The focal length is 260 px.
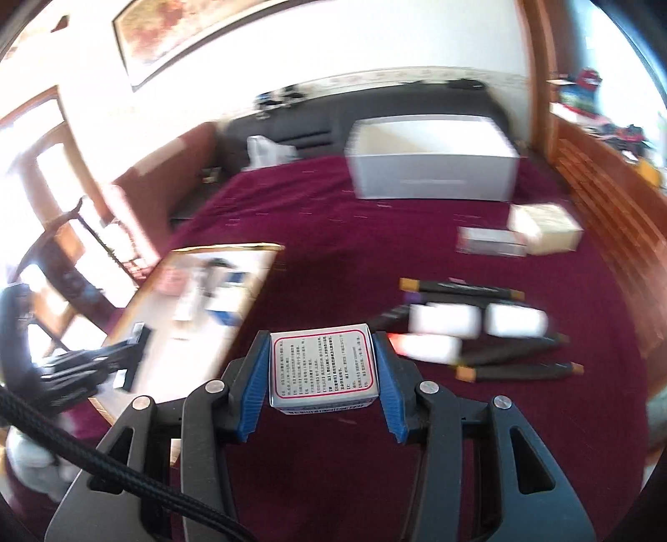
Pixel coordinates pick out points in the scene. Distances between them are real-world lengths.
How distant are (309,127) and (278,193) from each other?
0.989m

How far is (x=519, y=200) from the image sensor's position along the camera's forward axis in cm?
35.1

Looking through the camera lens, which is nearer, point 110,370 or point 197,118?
point 110,370

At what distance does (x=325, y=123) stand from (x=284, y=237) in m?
1.145

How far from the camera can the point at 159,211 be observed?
4.068ft

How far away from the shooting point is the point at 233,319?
0.974 ft

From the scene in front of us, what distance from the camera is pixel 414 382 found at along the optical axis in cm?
7.8

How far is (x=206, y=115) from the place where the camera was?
1545 millimetres

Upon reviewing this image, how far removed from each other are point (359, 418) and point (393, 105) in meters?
1.438

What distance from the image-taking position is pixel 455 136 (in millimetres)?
436

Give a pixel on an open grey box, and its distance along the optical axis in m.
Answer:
(434,175), 0.367 m

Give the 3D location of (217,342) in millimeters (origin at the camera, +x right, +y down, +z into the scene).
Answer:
(-130, 86, 300)

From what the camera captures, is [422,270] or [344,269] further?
[344,269]

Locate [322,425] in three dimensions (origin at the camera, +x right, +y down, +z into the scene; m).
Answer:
(0.002, 0.137, 0.205)

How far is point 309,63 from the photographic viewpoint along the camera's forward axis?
1197 millimetres

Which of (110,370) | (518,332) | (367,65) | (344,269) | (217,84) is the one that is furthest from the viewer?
(217,84)

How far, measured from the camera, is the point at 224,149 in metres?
1.489

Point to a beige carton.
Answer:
(546, 229)

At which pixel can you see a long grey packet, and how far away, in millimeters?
(488,242), 281 millimeters

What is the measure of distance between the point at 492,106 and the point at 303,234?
139.4 cm
